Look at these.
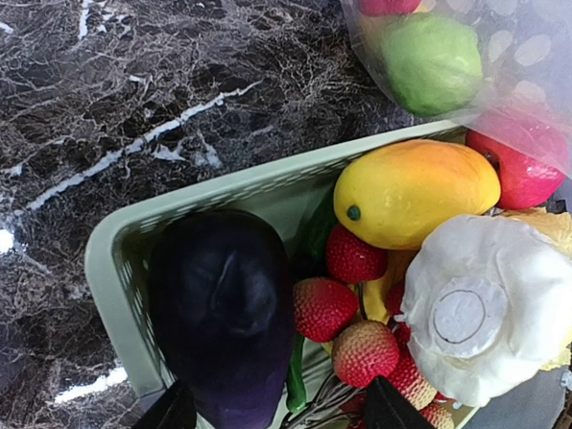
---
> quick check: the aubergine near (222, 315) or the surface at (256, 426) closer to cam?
The aubergine near (222, 315).
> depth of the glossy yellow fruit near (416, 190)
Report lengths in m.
Roughly 0.141 m.
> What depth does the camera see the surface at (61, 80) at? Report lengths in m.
Roughly 0.161 m.
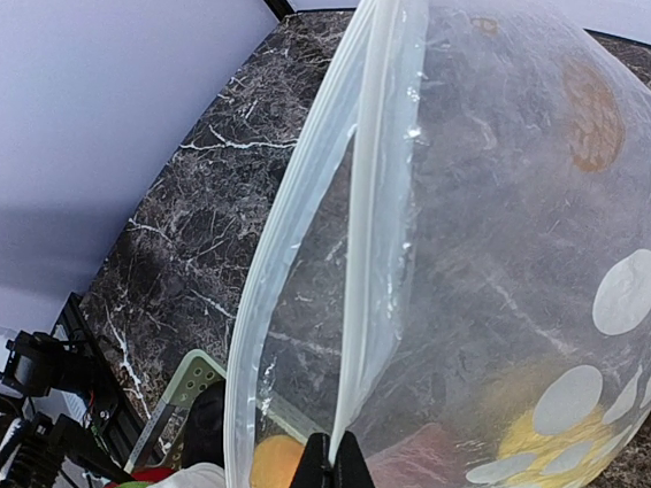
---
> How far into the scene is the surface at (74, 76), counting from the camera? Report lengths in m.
Roughly 0.526 m.
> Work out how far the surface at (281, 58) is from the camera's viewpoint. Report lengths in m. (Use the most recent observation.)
Roughly 0.636 m.
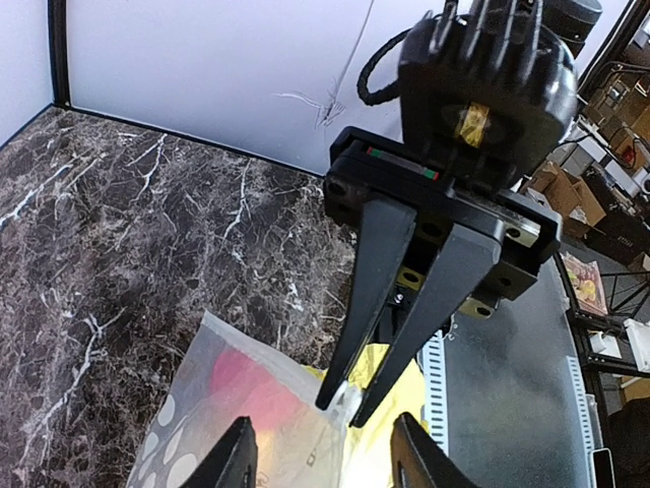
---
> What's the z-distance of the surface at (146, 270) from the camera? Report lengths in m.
Roughly 0.417 m.
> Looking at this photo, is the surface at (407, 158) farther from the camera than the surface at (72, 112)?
No.
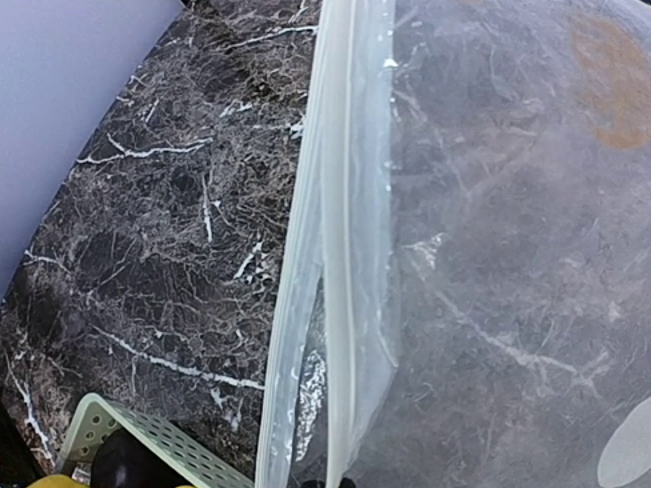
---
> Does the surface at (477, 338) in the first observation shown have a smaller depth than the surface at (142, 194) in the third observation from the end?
Yes.
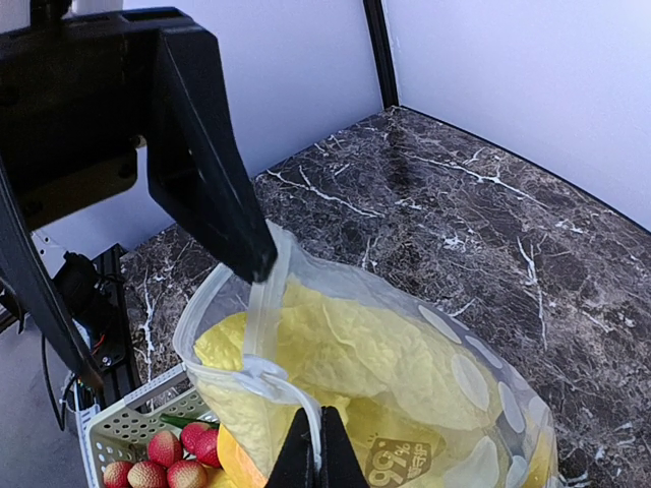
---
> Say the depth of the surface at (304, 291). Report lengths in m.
Roughly 0.144 m.
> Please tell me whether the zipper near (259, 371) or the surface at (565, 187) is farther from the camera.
The surface at (565, 187).
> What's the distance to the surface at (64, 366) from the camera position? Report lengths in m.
Roughly 0.454 m.
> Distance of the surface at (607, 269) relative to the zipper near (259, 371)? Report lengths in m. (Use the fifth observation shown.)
Roughly 0.469 m.
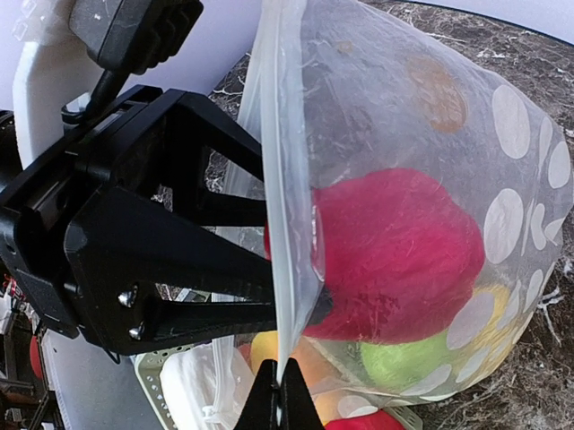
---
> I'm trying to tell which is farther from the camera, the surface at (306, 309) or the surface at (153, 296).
The surface at (153, 296).
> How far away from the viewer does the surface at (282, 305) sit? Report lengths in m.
Roughly 0.081 m.
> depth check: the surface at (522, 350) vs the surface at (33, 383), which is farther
The surface at (33, 383).
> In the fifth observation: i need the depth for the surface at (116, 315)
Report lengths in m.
Roughly 0.497 m.
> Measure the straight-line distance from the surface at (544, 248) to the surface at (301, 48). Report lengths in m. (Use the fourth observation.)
Roughly 0.377 m.
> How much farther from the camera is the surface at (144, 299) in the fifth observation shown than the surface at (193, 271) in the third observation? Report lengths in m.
0.081 m.
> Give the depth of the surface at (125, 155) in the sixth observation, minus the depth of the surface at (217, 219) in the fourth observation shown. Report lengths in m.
-0.350 m.
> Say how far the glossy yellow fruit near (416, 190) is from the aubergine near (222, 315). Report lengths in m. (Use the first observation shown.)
Roughly 0.099 m.
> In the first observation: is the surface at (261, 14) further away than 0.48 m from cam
No.
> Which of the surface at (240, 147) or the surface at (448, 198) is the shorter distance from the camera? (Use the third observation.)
The surface at (448, 198).
